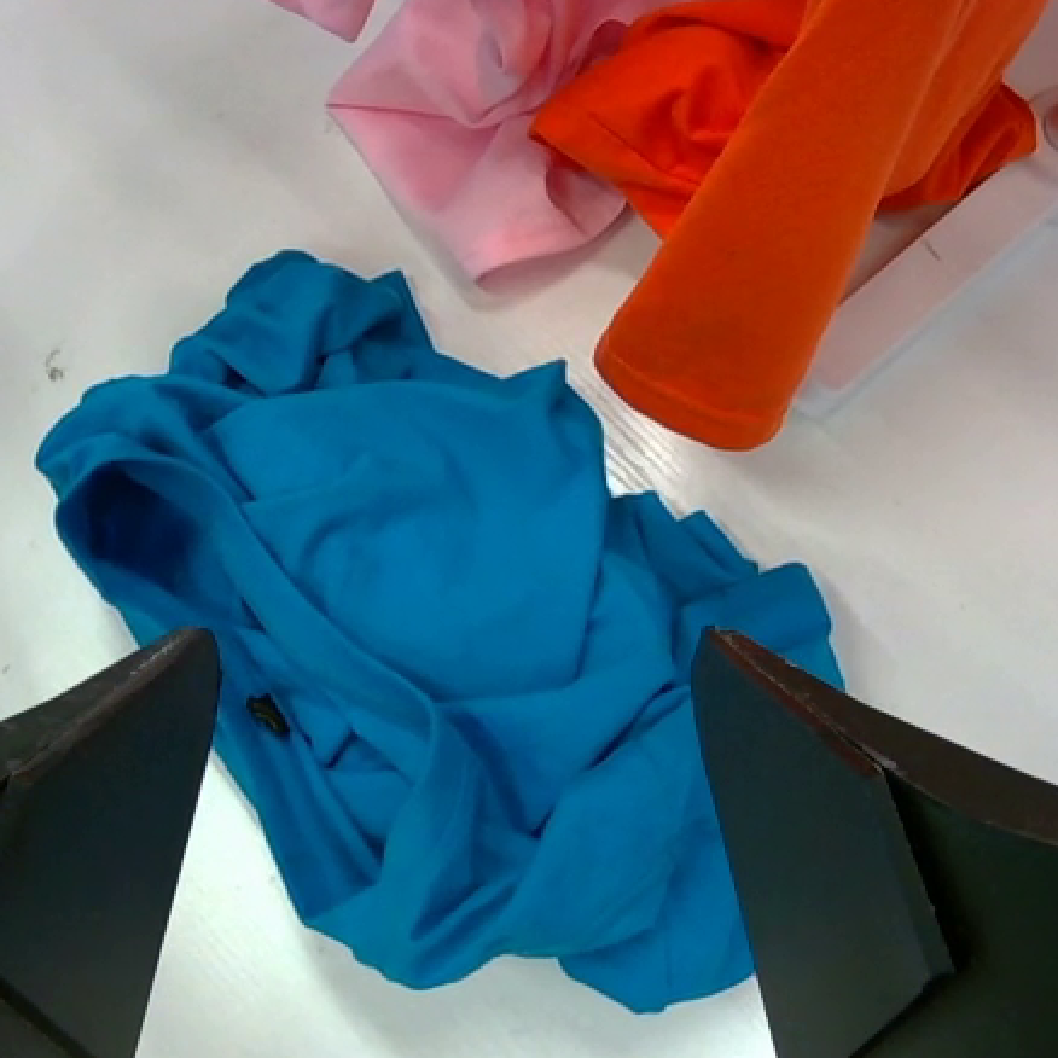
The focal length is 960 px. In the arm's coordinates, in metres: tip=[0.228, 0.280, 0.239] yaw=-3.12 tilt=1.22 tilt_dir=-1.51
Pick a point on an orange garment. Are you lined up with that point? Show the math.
Orange garment: pixel (858, 78)
Where the gripper would land if lowered straight down: (513, 766)
Error right in the image: about 0.086 m
Error up in the image: about 0.127 m
Image right, in the arm's axes = (cos(yaw), sin(yaw)) = (cos(-3.12), sin(-3.12)) = (-1.000, -0.022)
Image up, in the arm's axes = (-sin(yaw), cos(yaw)) = (0.022, -1.000)
Move = error right * image right + error up * image up = 0.086 * (-1.000, -0.022) + 0.127 * (0.022, -1.000) = (-0.083, -0.129) m
Target = tip + move = (0.228, 0.280) + (-0.083, -0.129) = (0.145, 0.151) m
Length of the move = sqrt((-0.083)^2 + (-0.129)^2) = 0.153 m
Lined up (within 0.02 m)? 0.153 >= 0.02, so no
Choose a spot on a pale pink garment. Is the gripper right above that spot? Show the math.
Pale pink garment: pixel (440, 97)
Where the gripper would land if lowered straight down: (513, 766)
Error right in the image: about -0.030 m
Error up in the image: about 0.315 m
Image right, in the arm's axes = (cos(yaw), sin(yaw)) = (cos(-3.12), sin(-3.12)) = (-1.000, -0.022)
Image up, in the arm's axes = (-sin(yaw), cos(yaw)) = (0.022, -1.000)
Move = error right * image right + error up * image up = -0.030 * (-1.000, -0.022) + 0.315 * (0.022, -1.000) = (0.037, -0.314) m
Target = tip + move = (0.228, 0.280) + (0.037, -0.314) = (0.265, -0.034) m
Length of the move = sqrt(0.037^2 + (-0.314)^2) = 0.316 m
Lined up (within 0.02 m)? 0.316 >= 0.02, so no
